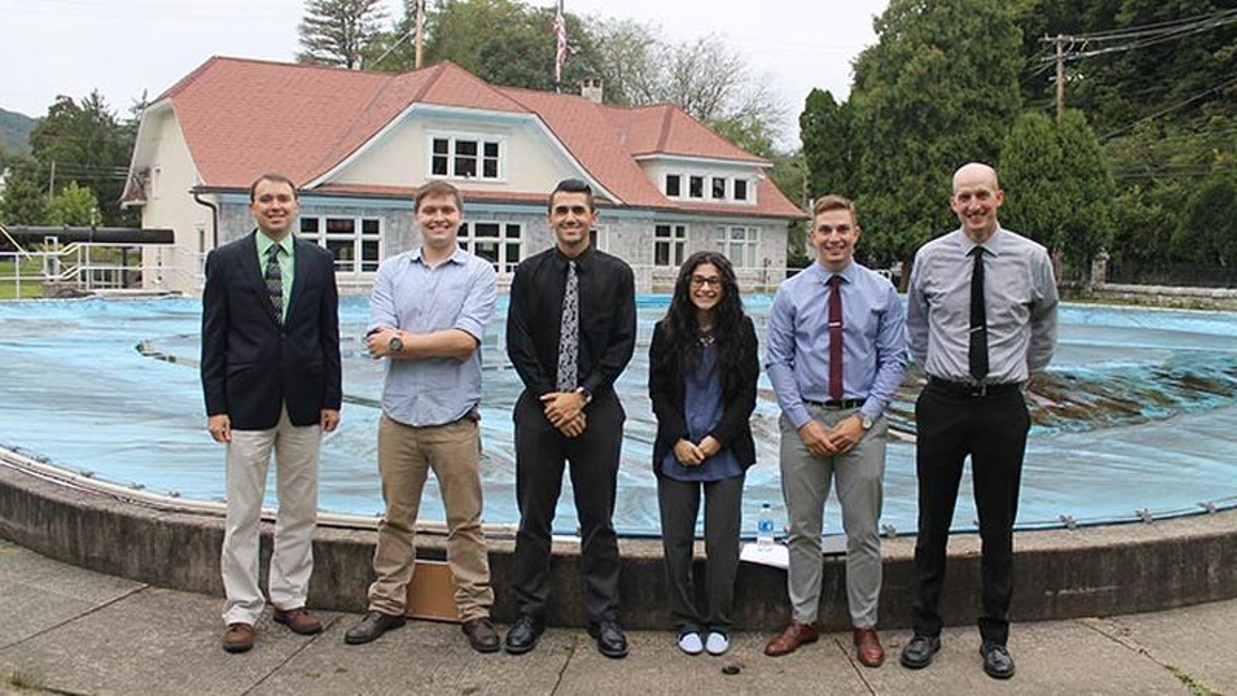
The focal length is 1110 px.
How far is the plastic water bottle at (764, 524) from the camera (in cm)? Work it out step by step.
Opposite edges: (765, 502), (765, 545)
Real size ~ 19.4 cm
Size in the image = 545 - 502 = 43 px
Distance from the camera = focal length * real size / size in the image = 1110 * 19.4 / 43 = 500.8 cm
